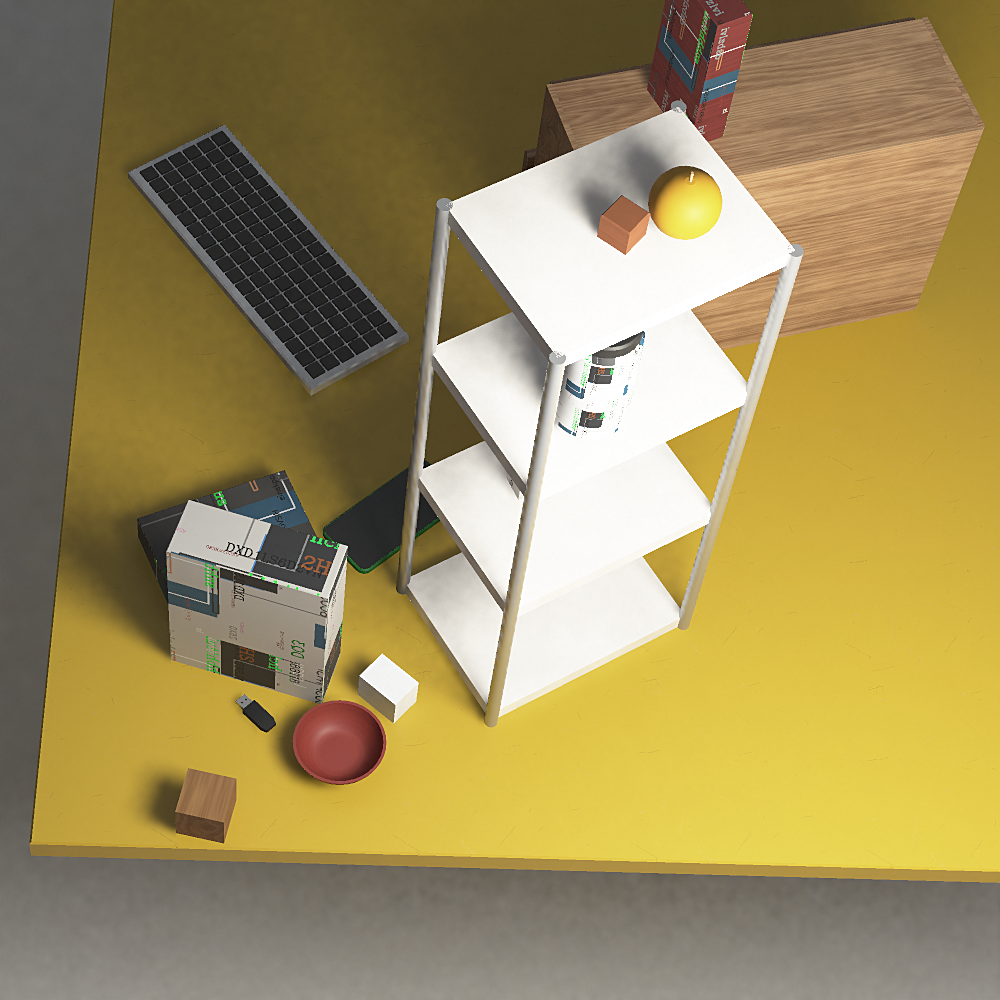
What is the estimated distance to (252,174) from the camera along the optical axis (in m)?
2.824

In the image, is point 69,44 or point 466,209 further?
point 69,44

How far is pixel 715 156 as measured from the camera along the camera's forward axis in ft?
6.908

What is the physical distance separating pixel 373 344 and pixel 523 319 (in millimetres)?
722

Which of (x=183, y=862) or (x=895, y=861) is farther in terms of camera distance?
(x=183, y=862)

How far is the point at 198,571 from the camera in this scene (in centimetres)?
234.1

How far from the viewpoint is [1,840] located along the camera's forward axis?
129.72 inches

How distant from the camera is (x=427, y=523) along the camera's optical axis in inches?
102.59

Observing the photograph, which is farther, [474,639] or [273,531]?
[474,639]

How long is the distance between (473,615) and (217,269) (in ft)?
1.675

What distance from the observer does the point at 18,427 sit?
11.954 ft

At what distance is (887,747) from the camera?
99.25 inches

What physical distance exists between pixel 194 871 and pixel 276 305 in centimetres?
91.3

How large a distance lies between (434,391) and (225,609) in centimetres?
43.3

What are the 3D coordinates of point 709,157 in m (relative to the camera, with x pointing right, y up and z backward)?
(0.175, 0.287, -2.104)

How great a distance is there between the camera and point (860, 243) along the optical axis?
8.782ft

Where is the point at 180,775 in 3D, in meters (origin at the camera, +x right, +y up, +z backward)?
(-0.310, -0.267, -2.435)

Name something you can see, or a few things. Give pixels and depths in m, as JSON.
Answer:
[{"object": "block", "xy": [387, 688], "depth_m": 2.462}, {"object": "USB stick", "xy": [256, 713], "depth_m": 2.471}]
